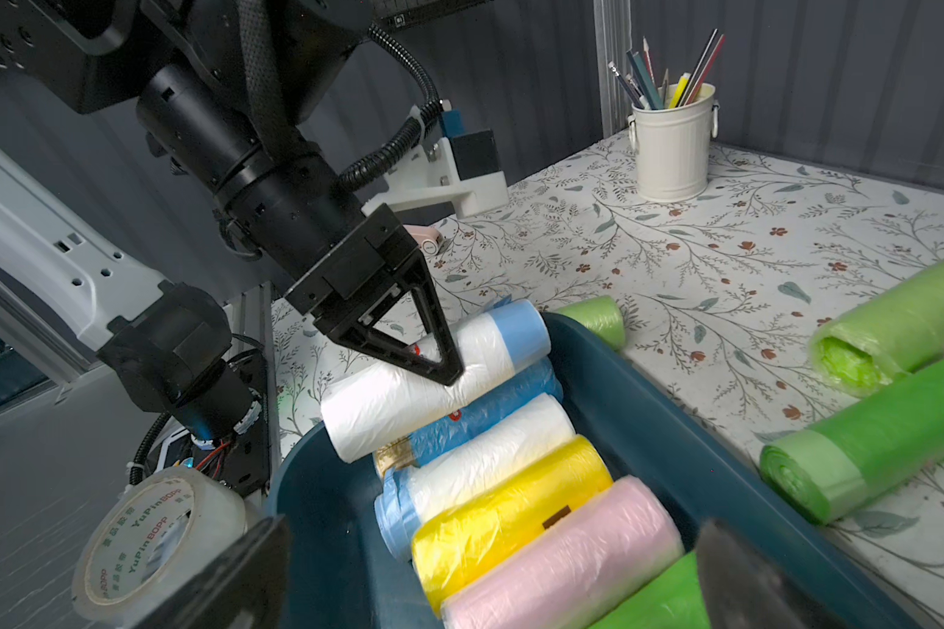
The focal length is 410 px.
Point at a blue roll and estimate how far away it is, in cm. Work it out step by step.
Location: (479, 416)
Edge pixels: (411, 445), (555, 377)
Span in pixels = sqrt((555 - 411)**2 + (445 - 377)**2) = 159 px
Real span ~ 11.9 cm
Distance = focal length * real span / span in pixels = 410 * 11.9 / 159 = 30.7 cm
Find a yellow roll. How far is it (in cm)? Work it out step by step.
Location: (479, 533)
Edge pixels: (420, 578), (593, 448)
Span in pixels = sqrt((593 - 420)**2 + (578 - 448)**2) = 216 px
Real span ~ 12.4 cm
Distance = focal length * real span / span in pixels = 410 * 12.4 / 216 = 23.5 cm
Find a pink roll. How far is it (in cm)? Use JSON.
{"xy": [613, 542], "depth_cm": 21.5}
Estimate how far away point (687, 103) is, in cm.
51.8
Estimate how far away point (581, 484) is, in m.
0.254
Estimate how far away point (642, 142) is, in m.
0.525
